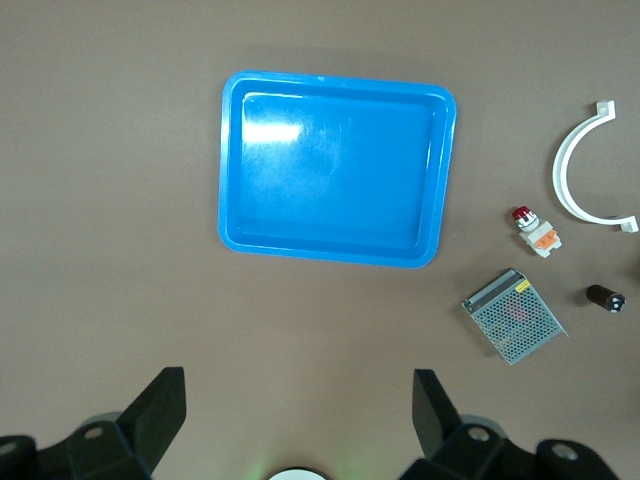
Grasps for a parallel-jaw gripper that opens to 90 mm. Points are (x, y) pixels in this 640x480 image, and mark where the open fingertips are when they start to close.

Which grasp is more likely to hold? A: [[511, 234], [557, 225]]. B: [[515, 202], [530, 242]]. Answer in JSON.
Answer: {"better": "A", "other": "finger_hits_object"}

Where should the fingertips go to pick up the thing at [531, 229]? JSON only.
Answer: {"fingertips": [[516, 242], [547, 216]]}

